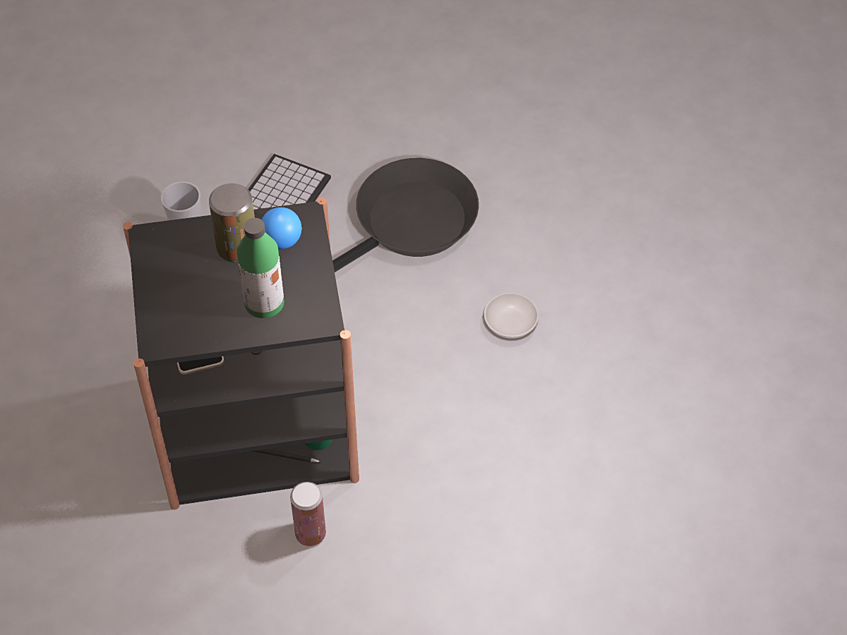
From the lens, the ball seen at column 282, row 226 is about 2.5 m away.
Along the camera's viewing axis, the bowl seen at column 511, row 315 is 3.0 m out.
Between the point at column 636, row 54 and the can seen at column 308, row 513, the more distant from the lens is the point at column 636, row 54.
